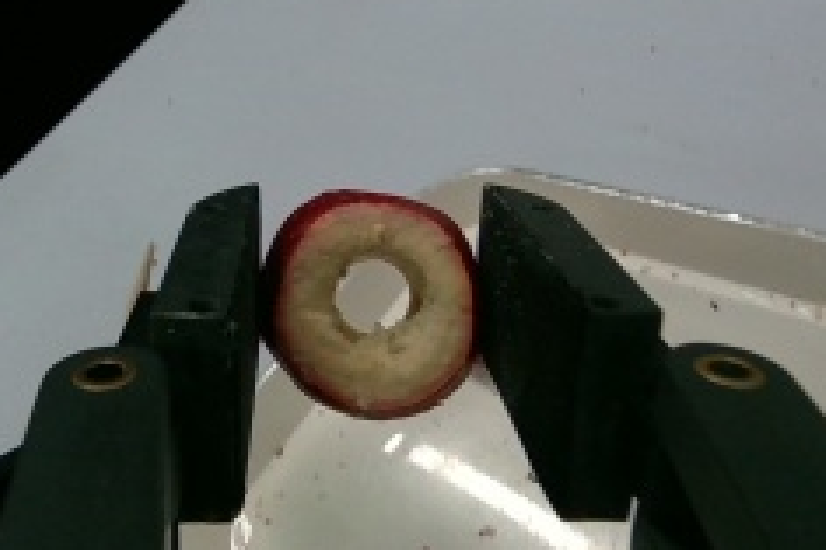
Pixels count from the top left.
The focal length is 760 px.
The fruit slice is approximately 22mm in width.
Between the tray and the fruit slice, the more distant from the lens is the tray.
